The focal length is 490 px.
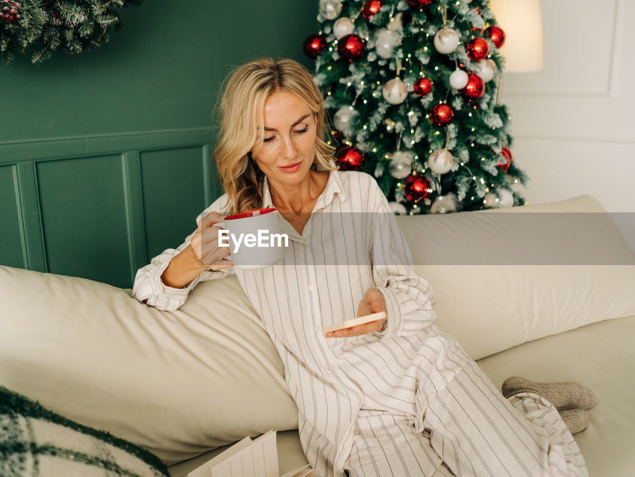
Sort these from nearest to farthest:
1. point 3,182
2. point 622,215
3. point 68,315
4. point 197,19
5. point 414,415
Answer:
point 68,315
point 414,415
point 3,182
point 197,19
point 622,215

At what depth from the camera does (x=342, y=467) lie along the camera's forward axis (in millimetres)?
1085

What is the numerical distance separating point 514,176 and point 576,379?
1.30m

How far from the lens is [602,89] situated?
2.96m

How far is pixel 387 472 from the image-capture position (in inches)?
40.4

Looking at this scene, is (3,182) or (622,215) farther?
(622,215)

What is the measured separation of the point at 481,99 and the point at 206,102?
128 cm

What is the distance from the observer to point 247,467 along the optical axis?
964 millimetres

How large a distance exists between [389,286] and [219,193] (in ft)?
4.62

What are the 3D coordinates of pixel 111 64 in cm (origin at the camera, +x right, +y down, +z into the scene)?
(-84, -71, 198)

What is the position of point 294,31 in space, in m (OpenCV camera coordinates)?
(-0.13, -1.13, 2.67)

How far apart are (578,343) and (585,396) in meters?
0.43

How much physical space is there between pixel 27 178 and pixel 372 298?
1.41m

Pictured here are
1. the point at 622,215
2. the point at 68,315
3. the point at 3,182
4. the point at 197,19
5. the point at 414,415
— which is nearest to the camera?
the point at 68,315

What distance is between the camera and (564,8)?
308 centimetres

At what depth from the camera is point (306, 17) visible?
2.71 meters

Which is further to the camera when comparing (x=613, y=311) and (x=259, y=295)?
(x=613, y=311)

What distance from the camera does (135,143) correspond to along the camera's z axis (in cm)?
211

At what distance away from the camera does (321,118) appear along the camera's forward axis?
1.44 m

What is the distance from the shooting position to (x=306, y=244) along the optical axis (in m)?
1.27

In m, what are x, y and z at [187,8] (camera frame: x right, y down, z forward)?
(-0.59, -1.03, 2.20)

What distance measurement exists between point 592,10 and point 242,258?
3003 mm

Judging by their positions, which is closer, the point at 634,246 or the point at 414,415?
the point at 414,415
